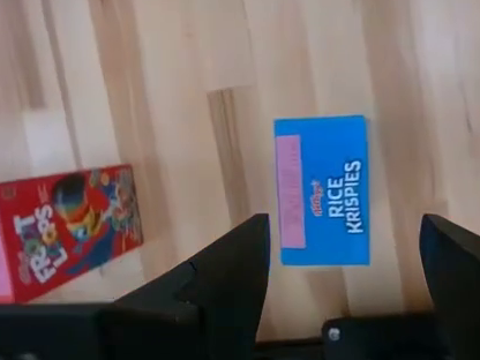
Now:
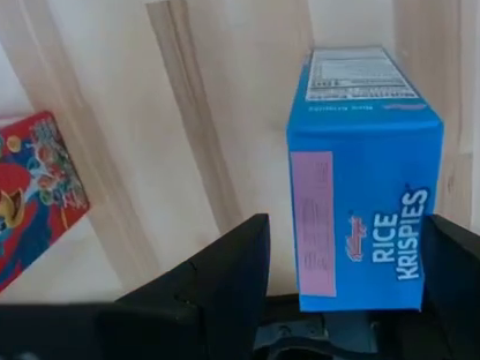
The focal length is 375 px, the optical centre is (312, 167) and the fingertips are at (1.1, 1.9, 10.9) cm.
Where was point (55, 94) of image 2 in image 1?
[138, 153]
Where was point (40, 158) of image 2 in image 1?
[118, 195]
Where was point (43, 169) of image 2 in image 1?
[118, 202]
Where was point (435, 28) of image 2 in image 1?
[405, 109]
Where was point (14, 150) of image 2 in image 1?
[104, 183]
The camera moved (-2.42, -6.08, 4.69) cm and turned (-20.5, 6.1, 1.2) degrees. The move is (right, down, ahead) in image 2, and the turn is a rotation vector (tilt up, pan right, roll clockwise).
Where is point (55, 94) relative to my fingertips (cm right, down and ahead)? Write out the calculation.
Match in image 1: (138, 153)
Lens distortion: small
Corrected for the turn = (138, 153) rotated by (20.5, -6.1, -1.2) degrees = (67, 10)
Shift in y = 10 - 94 = -84 px
Pixels from centre = 10 - 167 = -157 px
Depth = (focal length × move down - pixels from centre × move ahead) / shift = (375 × (-6.08) - (-157) × 4.69) / (-84) = (-2280 - (-736.33)) / (-84) = -1543.67 / (-84) = 18.4 cm
Right of the camera ≈ -12.8 cm
Down from the camera ≈ -3.6 cm
From the fingertips = (right, down, depth) - fingertips = (-12.8, -3.6, 18.4) - (1.1, 1.9, 10.9) = (-13.9, -5.5, 7.5) cm
Between the fingers? no
